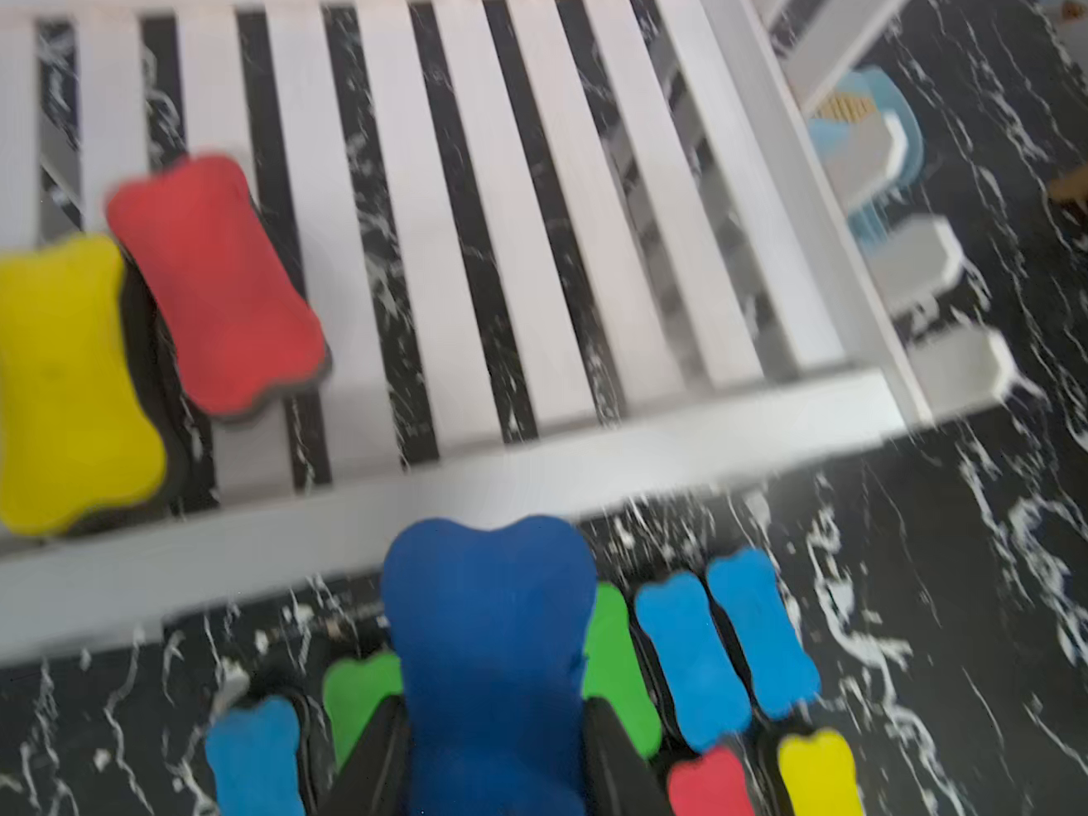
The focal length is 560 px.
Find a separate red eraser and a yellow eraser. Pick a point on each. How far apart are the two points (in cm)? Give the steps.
Separate red eraser: pixel (182, 218), depth ≈ 14.9 cm
Yellow eraser: pixel (828, 811), depth ≈ 25.6 cm
Difference across the image ≈ 32.4 cm
Depth difference = 25.6 - 14.9 = 10.7 cm
Distance = √(difference across the image² + depth difference²) = √(32.4² + 10.7²) = 34.1 cm
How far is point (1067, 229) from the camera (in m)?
0.408
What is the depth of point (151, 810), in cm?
23.6
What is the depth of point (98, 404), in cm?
13.5
